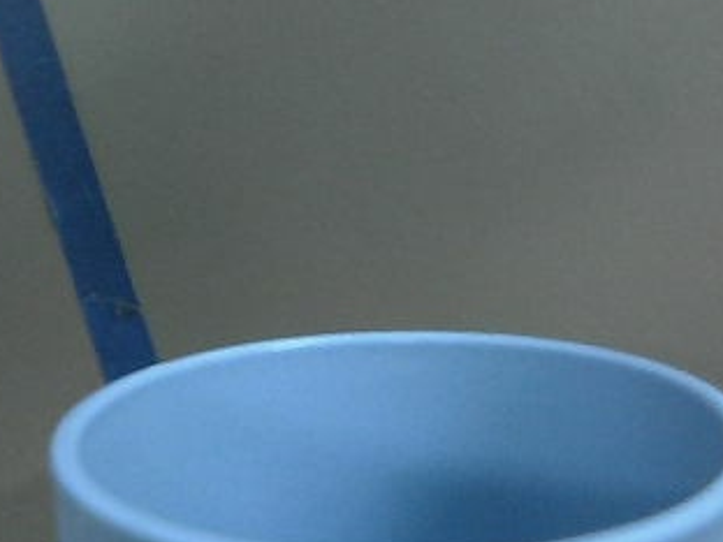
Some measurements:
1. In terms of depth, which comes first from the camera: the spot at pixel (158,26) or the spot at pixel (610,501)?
The spot at pixel (610,501)
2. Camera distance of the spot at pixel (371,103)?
19.7 centimetres
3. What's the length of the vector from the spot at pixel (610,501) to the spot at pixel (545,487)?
0.9 centimetres
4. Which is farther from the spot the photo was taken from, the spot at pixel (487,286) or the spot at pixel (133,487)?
The spot at pixel (487,286)
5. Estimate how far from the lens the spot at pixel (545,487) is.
16.3 centimetres
